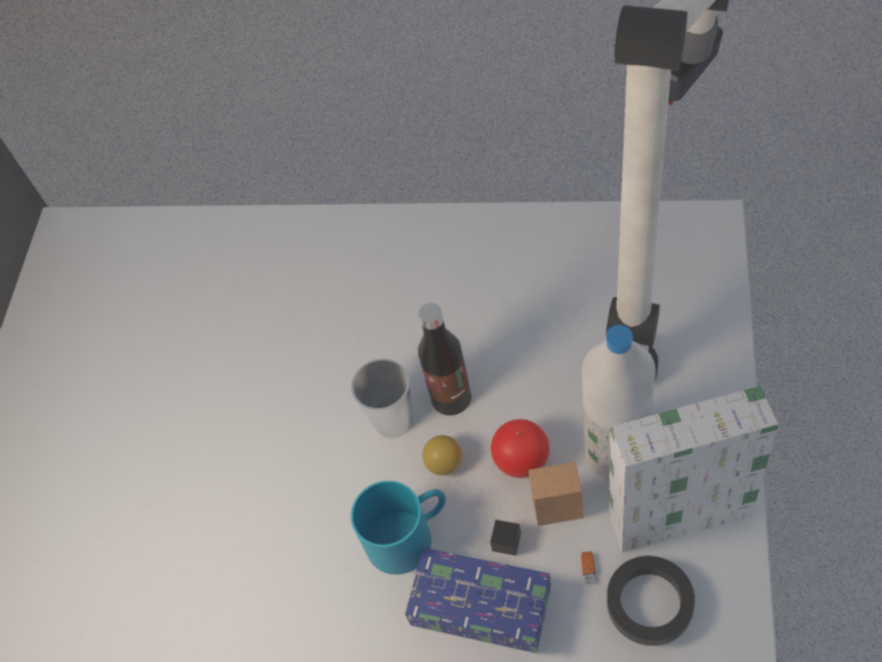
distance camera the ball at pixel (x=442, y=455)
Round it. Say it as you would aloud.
Five feet
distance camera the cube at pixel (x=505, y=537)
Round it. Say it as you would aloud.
Five feet
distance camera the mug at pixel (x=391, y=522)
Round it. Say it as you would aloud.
Five feet
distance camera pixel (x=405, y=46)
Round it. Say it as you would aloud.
Eleven feet
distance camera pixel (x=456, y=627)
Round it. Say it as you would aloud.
Five feet
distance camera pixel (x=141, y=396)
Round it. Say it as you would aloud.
Five feet
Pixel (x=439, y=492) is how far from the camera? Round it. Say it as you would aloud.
Five feet
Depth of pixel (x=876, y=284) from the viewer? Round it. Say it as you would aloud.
Eight feet
